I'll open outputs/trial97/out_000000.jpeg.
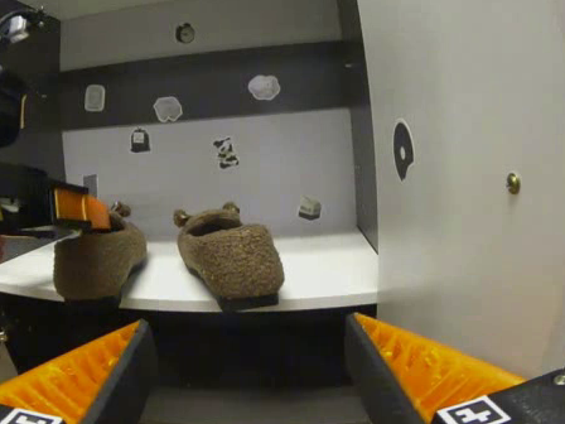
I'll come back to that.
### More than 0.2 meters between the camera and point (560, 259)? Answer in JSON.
{"result": false}

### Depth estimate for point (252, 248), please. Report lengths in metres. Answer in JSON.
{"result_m": 0.342}

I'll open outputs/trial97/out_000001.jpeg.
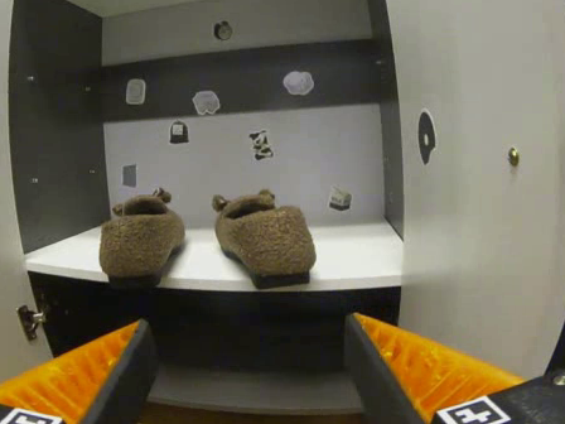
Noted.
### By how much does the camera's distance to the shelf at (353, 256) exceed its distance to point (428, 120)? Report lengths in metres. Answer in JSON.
{"result_m": 0.198}

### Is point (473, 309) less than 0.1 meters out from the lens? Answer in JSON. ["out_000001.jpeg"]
{"result": false}

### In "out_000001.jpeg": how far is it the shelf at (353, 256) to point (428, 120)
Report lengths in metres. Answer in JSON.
{"result_m": 0.239}

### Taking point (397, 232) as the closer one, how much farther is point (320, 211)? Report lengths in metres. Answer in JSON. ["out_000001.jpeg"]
{"result_m": 0.127}

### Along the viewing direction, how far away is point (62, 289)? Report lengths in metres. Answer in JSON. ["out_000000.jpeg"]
{"result_m": 0.358}

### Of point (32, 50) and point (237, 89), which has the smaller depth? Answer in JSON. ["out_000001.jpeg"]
{"result": "point (32, 50)"}

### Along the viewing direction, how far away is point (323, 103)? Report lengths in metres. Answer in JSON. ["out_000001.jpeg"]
{"result_m": 0.656}

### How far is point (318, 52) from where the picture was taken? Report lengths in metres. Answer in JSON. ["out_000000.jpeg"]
{"result_m": 0.606}

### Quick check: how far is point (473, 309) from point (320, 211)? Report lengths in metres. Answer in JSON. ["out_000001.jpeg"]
{"result_m": 0.503}

